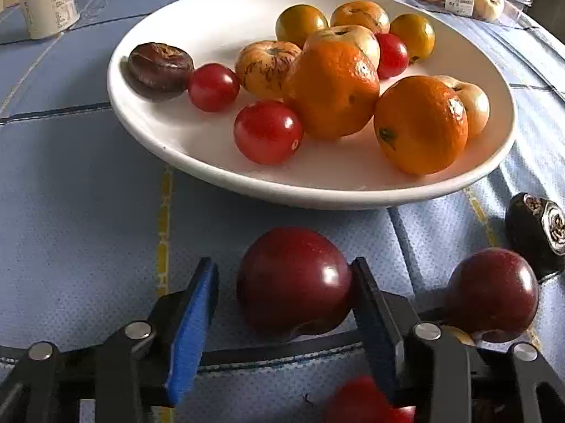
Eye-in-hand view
(1) A person stands across from the camera looking straight at it. To that person, is the tomato @ x=268, y=133 on the left or right side of the dark fruit @ x=537, y=228? Format: JSON
Solution: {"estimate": "right"}
(2) If this photo were printed on thin paper and viewed through the back against a light, would the dark fruit @ x=537, y=228 appear to the right or left of the tomato @ x=268, y=133? Format: JSON
Solution: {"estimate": "left"}
